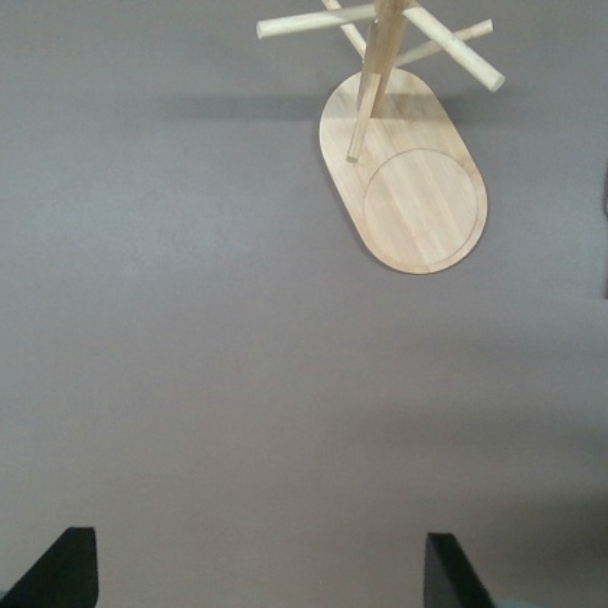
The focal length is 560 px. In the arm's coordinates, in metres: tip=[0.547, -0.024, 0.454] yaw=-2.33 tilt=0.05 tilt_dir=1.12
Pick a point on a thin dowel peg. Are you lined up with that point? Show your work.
Thin dowel peg: pixel (290, 28)
Where the gripper would land: (308, 365)
Error right in the picture: about 0.000 m
Error up in the picture: about 0.256 m
Picture right, in the arm's axes = (cos(yaw), sin(yaw)) = (cos(-2.33), sin(-2.33)) = (-0.688, -0.725)
Picture up, in the arm's axes = (-sin(yaw), cos(yaw)) = (0.725, -0.688)
Move = error right * picture right + error up * picture up = 0.000 * (-0.688, -0.725) + 0.256 * (0.725, -0.688) = (0.186, -0.176) m
Goal = tip + move = (0.547, -0.024) + (0.186, -0.176) = (0.733, -0.200) m
Length of the move = sqrt(0.186^2 + (-0.176)^2) = 0.256 m
Lined up (within 0.02 m)? 0.256 >= 0.02, so no
